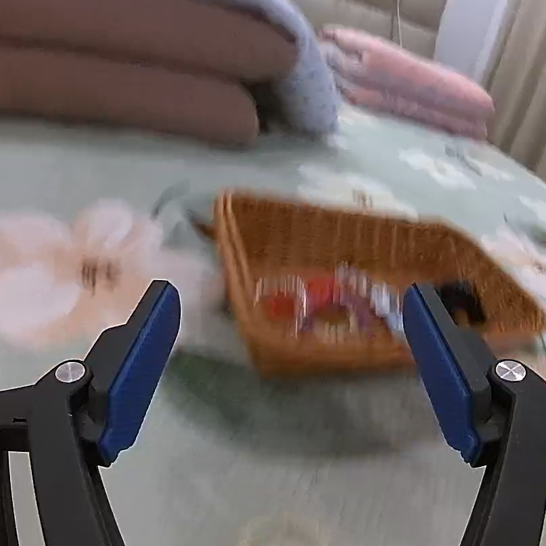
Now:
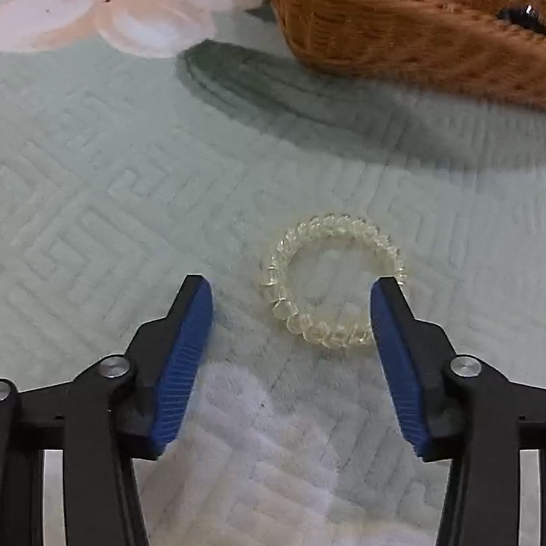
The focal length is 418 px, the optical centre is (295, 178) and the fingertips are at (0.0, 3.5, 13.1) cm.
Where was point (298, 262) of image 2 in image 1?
out of view
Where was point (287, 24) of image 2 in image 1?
[244, 334]
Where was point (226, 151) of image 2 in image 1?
[193, 471]
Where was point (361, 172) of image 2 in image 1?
[300, 475]
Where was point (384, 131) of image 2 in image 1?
[321, 428]
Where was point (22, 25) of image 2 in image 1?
[21, 307]
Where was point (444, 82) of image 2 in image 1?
[377, 367]
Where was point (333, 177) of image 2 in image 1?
[279, 479]
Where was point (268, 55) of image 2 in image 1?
[229, 364]
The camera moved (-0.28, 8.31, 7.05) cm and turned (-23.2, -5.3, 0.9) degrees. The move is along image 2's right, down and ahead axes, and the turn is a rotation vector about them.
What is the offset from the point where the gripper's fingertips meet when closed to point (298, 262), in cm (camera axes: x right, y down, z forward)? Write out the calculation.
Same point in image 1: out of view, so can't triangulate
Estimated depth ≈ 14.4 cm
Right of the camera = (x − centre x) × depth / focal length = (298 − 295) × 14.4 / 418 = 0.1 cm
Down from the camera = (y − centre y) × depth / focal length = (262 − 178) × 14.4 / 418 = 2.9 cm
Offset = (right, down, depth) − fingertips = (0.1, 2.9, 14.4) − (0.0, 3.5, 13.1) = (0.1, -0.6, 1.3) cm
Between the fingers? maybe
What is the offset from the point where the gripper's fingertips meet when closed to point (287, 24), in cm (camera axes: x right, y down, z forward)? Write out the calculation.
Same point in image 1: (244, 334)
Lens distortion: too large to triangulate
Estimated depth ≈ 22.5 cm
Right of the camera ≈ -0.4 cm
Down from the camera ≈ -8.7 cm
Offset = (right, down, depth) − fingertips = (-0.4, -8.7, 22.5) − (0.0, 3.5, 13.1) = (-0.4, -12.2, 9.4) cm
Between the fingers? no
